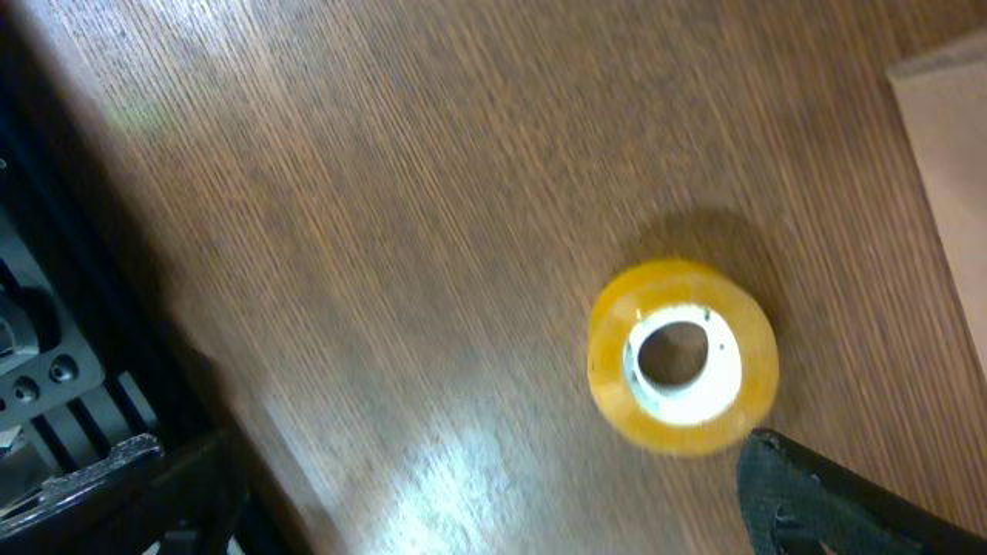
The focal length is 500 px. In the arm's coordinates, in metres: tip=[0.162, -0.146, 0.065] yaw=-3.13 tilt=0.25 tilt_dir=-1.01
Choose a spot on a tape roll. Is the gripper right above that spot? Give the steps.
Tape roll: at (683, 418)
Spot straight below the gripper: (523, 326)
Error right in the picture ~ 0.051 m
Error up in the picture ~ -0.021 m
Picture right, in the arm's axes = (cos(yaw), sin(yaw)) = (cos(-3.13), sin(-3.13)) = (-1.000, -0.012)
Picture up, in the arm's axes = (-sin(yaw), cos(yaw)) = (0.012, -1.000)
Move = error right * picture right + error up * picture up = 0.051 * (-1.000, -0.012) + (-0.021) * (0.012, -1.000) = (-0.051, 0.020) m
New position = tip + move = (0.162, -0.146) + (-0.051, 0.020) = (0.111, -0.126) m
Length of the move = sqrt((-0.051)**2 + 0.020**2) = 0.055 m
Lined up (within 0.02 m)? 0.055 >= 0.02, so no
